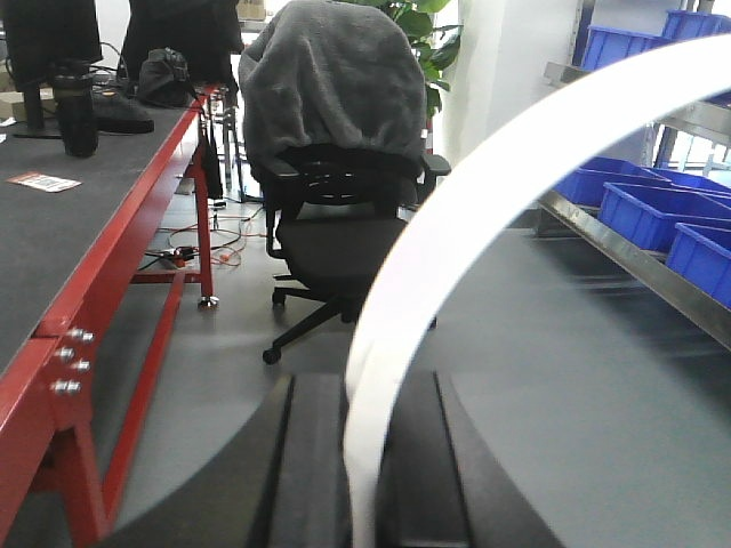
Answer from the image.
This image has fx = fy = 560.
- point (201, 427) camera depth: 1.62 m.
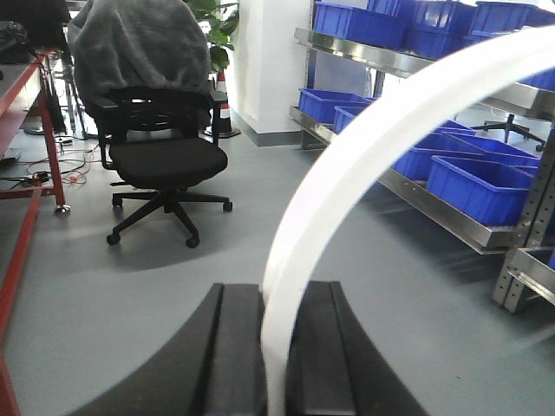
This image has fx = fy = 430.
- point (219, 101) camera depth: 1.98 m.
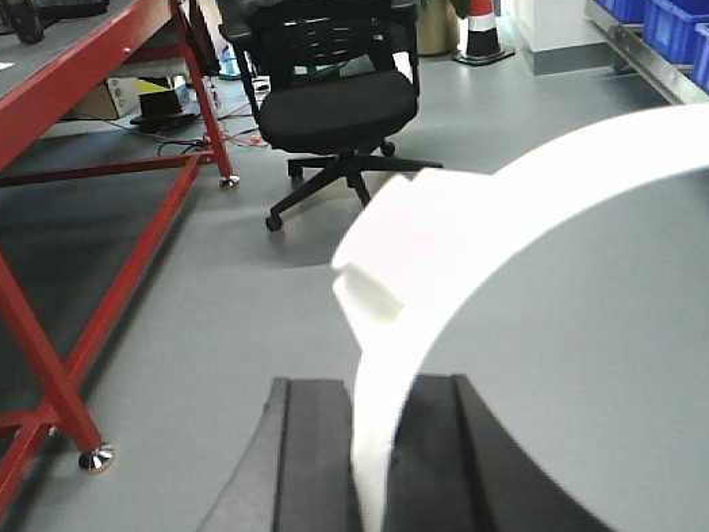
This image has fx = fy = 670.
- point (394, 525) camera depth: 0.08 m.
